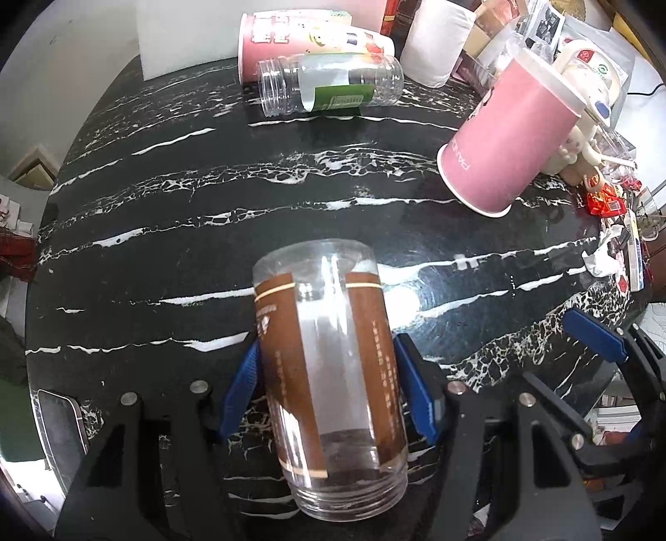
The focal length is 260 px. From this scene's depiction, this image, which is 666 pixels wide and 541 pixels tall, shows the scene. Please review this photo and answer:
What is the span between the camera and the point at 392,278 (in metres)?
0.165

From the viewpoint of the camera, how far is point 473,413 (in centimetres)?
6.0

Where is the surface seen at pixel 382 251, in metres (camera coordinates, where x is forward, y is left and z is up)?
(0.171, -0.036, 0.010)

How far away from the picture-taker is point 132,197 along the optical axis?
0.166 meters

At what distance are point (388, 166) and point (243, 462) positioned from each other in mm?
242

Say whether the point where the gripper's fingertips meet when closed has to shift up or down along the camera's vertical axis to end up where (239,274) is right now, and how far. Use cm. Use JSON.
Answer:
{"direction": "up", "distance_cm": 3.0}

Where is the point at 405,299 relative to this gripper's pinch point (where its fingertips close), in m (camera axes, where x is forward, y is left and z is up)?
(0.030, -0.050, 0.013)

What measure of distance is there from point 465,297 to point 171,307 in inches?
7.96

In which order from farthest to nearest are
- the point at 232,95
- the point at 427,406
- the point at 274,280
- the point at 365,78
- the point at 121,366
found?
the point at 232,95 > the point at 365,78 > the point at 121,366 > the point at 274,280 > the point at 427,406

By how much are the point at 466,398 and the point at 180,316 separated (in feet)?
0.522

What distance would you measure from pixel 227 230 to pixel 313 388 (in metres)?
0.124

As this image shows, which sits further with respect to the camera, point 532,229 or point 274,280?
point 532,229

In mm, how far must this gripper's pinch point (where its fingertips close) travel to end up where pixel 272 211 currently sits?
93

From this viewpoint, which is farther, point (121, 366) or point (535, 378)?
point (121, 366)

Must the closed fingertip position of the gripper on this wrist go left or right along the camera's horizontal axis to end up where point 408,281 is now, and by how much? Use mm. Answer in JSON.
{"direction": "right", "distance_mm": 53}

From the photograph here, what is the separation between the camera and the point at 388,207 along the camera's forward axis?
0.602 feet

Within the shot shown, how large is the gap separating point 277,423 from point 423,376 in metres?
0.060

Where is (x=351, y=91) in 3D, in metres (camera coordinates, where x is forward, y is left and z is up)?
(0.184, -0.020, 0.151)

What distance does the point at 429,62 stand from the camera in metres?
0.232

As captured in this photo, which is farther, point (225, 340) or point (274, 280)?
point (225, 340)

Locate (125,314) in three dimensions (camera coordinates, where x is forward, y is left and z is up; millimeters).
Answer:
(135, 143, -34)

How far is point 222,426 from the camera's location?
0.203ft

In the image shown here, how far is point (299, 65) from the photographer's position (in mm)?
163

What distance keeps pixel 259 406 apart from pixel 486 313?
6.62 inches

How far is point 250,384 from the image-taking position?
0.092m

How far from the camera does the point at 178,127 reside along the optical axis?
197 mm

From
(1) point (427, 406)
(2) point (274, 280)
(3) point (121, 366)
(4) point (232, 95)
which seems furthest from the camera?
(4) point (232, 95)
